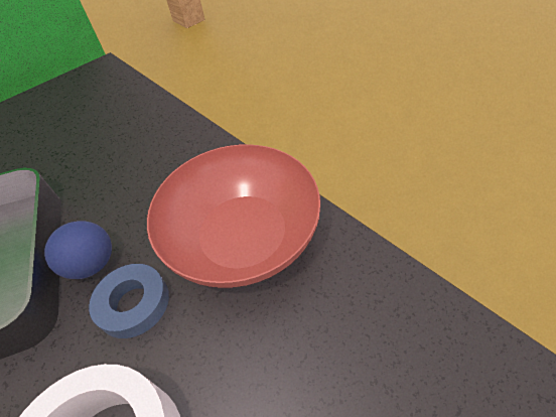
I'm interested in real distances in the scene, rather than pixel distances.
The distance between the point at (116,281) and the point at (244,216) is 6 inches.
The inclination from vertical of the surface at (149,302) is 90 degrees.
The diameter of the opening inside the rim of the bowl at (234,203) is 7 inches.
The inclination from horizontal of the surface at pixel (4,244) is 0 degrees.
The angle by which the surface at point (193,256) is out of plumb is 56 degrees.
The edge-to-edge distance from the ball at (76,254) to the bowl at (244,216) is 2 inches.
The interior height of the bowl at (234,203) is 2 inches.
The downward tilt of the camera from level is 53 degrees.
